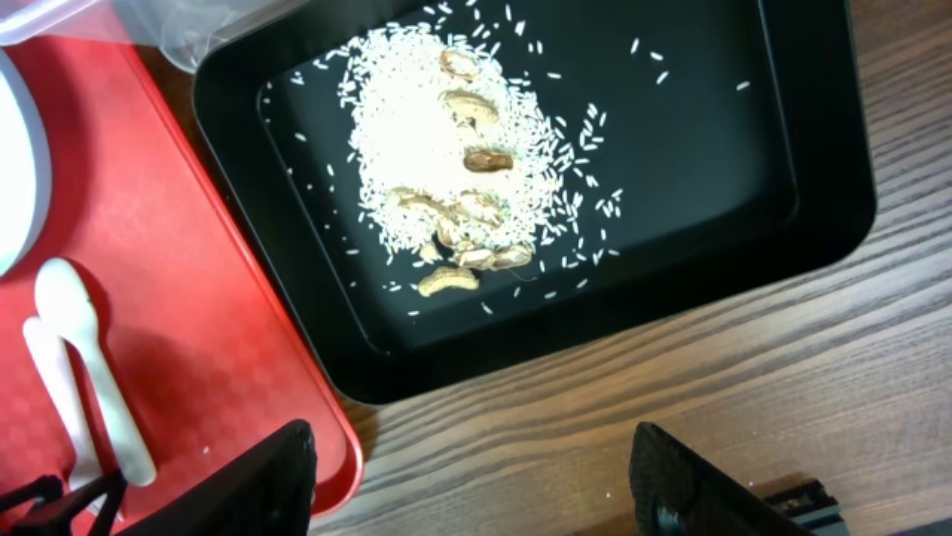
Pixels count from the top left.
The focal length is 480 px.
**Is the white plate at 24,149 still farther away than 10 centimeters along the line the tool tip is pointing? Answer yes or no.**
Yes

**Left or right of the claw is the white plate?**
left

**Approach-axis distance from fingertips to the red tray at 219,377, please. Report lengths in centimetres.**
16.9

**How far is the black tray at 738,164 from my fingertips? Report lengths in centimetres.**
21.6

